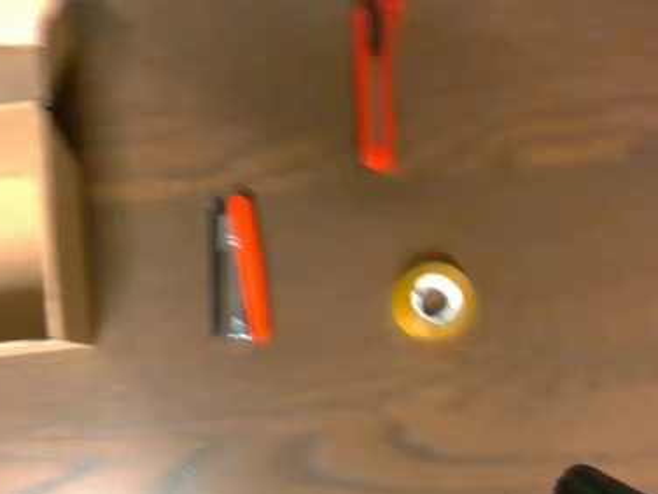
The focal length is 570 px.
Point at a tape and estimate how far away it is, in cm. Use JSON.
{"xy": [433, 295], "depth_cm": 42.3}
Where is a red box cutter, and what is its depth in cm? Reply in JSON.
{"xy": [375, 46], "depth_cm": 43.7}
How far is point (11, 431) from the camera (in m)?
0.396
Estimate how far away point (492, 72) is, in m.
0.448
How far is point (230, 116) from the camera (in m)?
0.429
